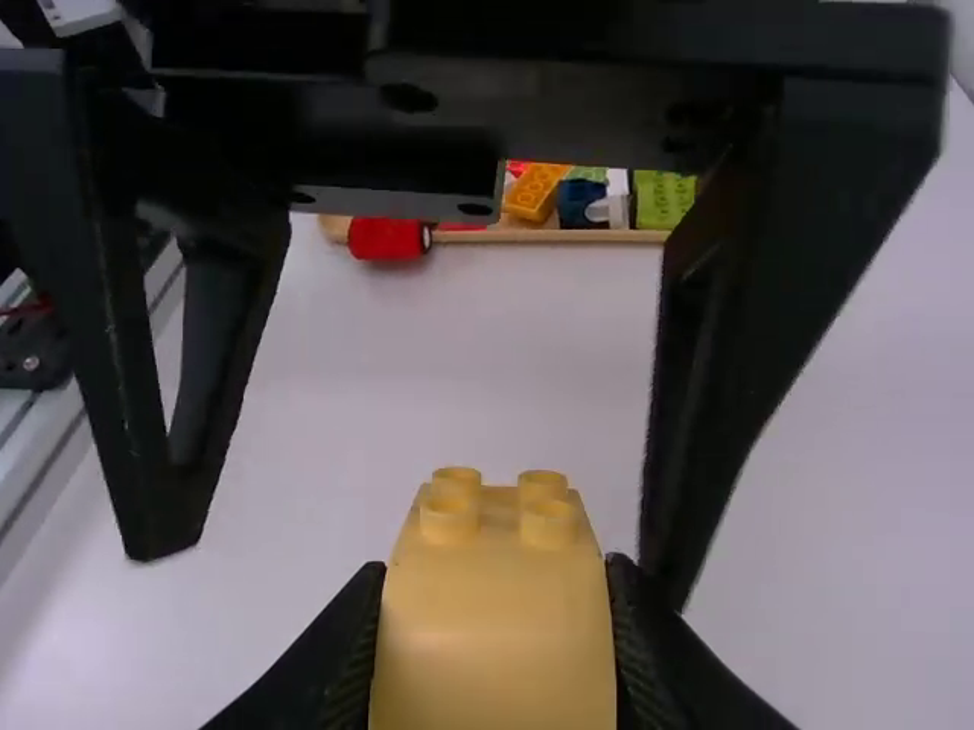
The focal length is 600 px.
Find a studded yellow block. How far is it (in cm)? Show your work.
Location: (496, 647)
Edges: (382, 599), (607, 599)
Size in pixels = 607 - 382 = 225 px
Physical size ~ 3.1 cm
Distance = focal length * physical size / size in pixels = 600 * 3.1 / 225 = 8.3 cm
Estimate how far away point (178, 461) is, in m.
0.11
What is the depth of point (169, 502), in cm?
10.2
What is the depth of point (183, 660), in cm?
30.1
